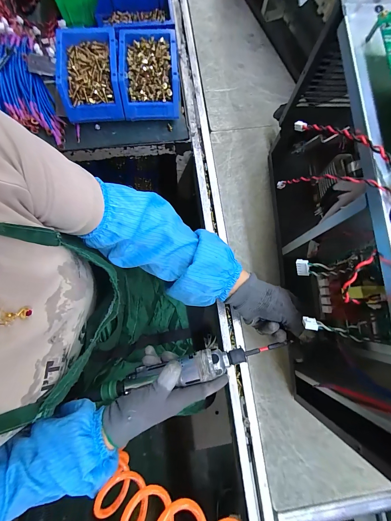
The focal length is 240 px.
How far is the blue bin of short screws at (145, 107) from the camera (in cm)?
45.5
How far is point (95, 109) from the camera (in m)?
0.419
